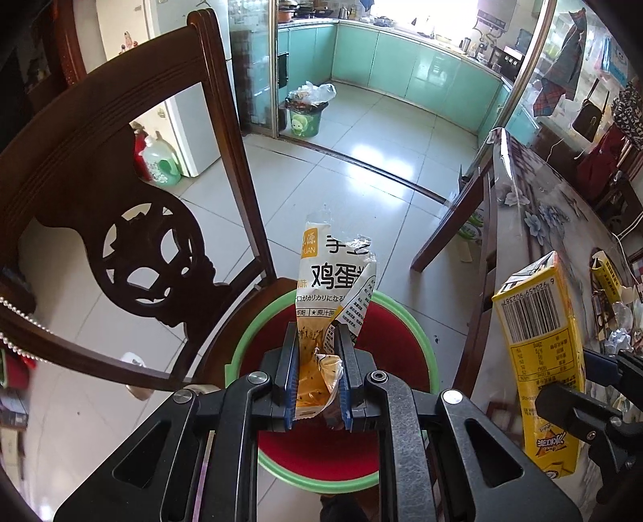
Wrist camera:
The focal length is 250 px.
Operator: How far back from the lens is the bin near (426, 353) in millimeters? Just the number.
Robot: 258
Operator: How far back from the lens is the crumpled snack wrapper near (335, 281) in millimeters? Just the number.
Robot: 110
Operator: How far back from the lens is the dark wooden chair near (120, 193) in millimeters? Just the number.
Robot: 196
Operator: How far back from the lens is the surface at (343, 210) in millimeters? Just the number.
Robot: 1220
